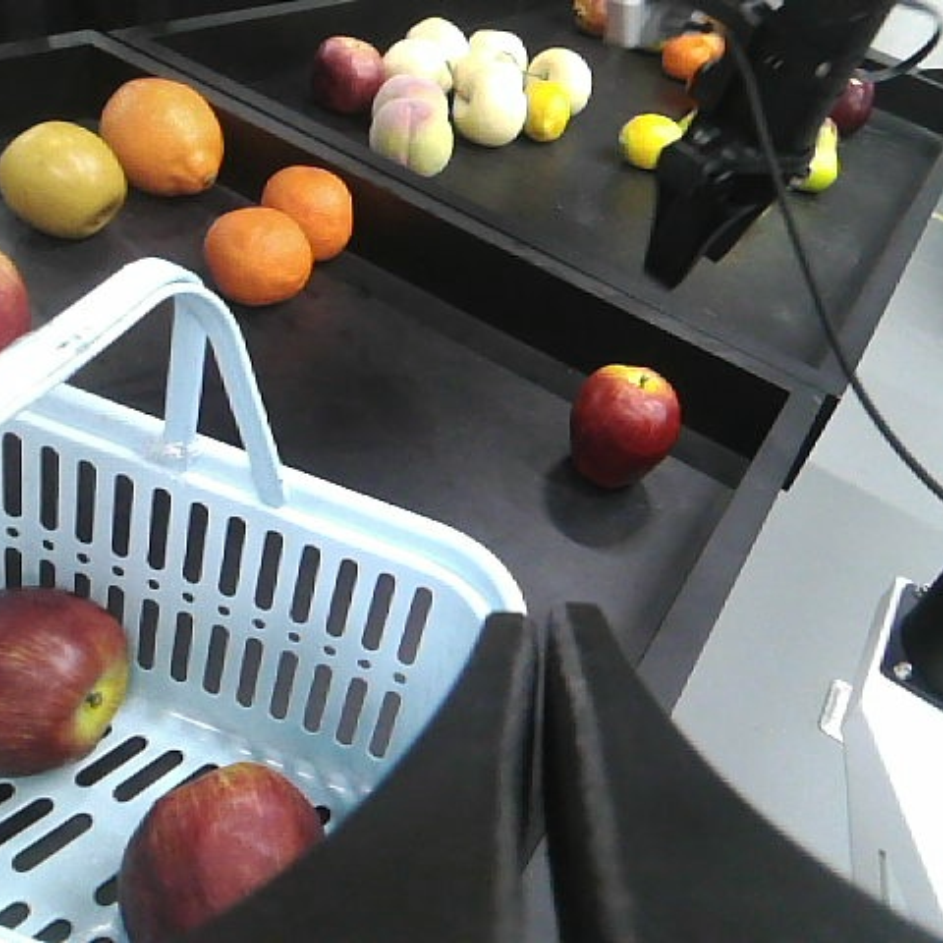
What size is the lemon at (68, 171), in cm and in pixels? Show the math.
Real size ≈ 8.0 cm
Opposite edges: (22, 219), (101, 139)
Apparent size = √((101 − 22)² + (219 − 139)²) = 112 px
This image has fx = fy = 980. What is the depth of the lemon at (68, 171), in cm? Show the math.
Distance from the camera = focal length × real size / apparent size = 980 × 8.0 / 112 = 70.0 cm
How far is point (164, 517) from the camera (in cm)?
43.3
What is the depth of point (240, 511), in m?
0.41
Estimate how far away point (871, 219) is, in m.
1.28
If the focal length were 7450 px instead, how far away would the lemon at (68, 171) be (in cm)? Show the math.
Distance from the camera = focal length × real size / apparent size = 7450 × 8.0 / 112 = 532.1 cm
